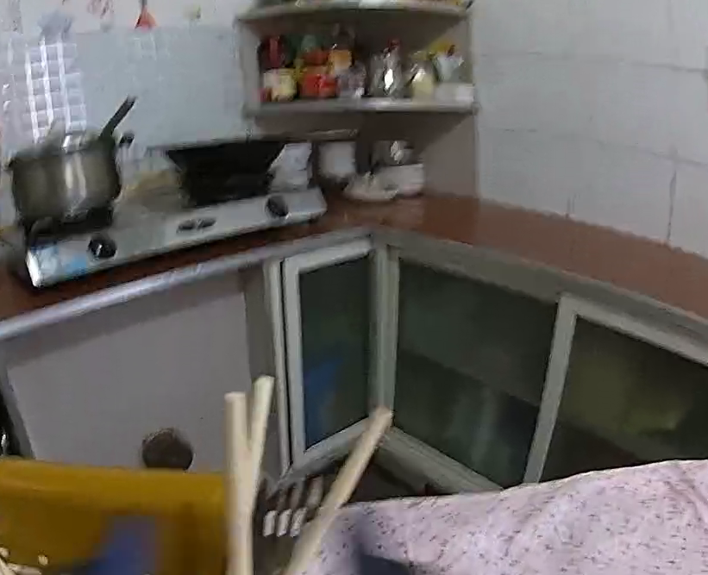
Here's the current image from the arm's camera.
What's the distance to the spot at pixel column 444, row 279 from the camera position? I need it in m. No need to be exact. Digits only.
1.2
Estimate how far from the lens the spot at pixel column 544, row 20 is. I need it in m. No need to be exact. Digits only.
1.4
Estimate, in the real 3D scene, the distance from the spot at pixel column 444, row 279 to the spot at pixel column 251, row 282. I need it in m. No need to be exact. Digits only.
0.4
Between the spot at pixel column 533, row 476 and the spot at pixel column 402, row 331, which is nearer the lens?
spot at pixel column 533, row 476
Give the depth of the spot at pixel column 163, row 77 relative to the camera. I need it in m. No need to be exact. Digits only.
1.4
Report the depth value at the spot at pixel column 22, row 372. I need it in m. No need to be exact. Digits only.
0.8
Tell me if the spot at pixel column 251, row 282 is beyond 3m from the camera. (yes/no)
No
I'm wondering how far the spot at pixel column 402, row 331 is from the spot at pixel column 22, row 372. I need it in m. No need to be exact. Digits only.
0.9
